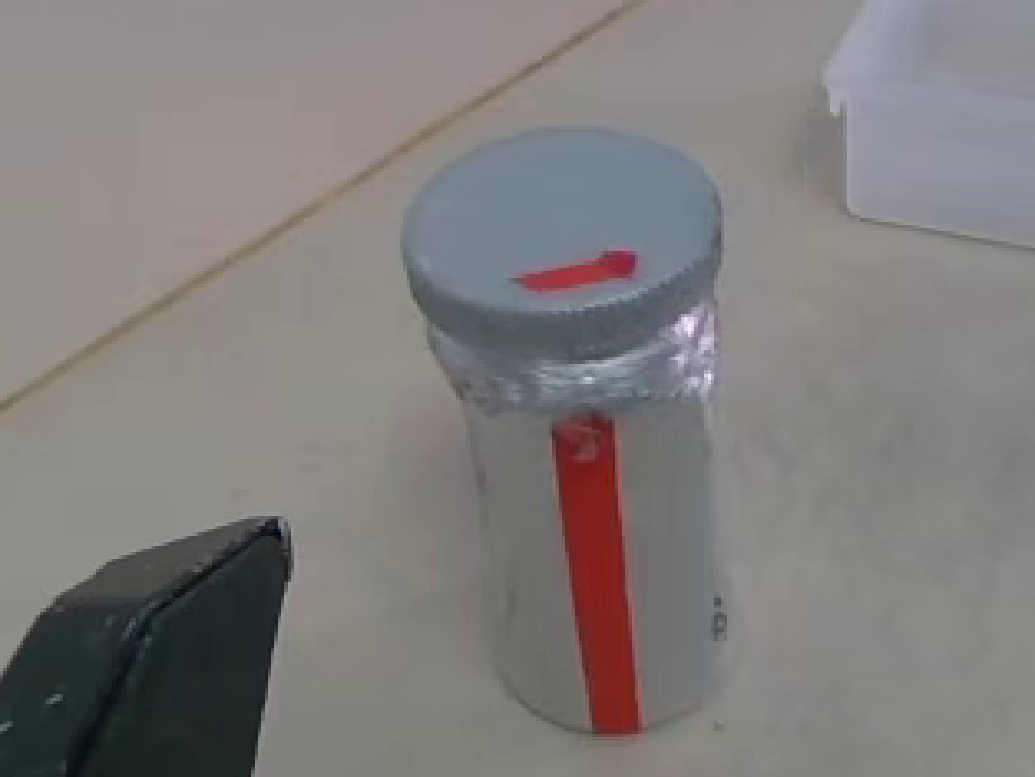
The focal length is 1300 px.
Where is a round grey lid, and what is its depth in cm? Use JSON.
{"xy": [553, 243], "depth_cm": 18.8}
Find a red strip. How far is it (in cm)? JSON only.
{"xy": [583, 441], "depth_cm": 19.6}
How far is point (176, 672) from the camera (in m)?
0.08
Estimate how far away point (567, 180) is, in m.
0.20
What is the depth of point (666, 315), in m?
0.18
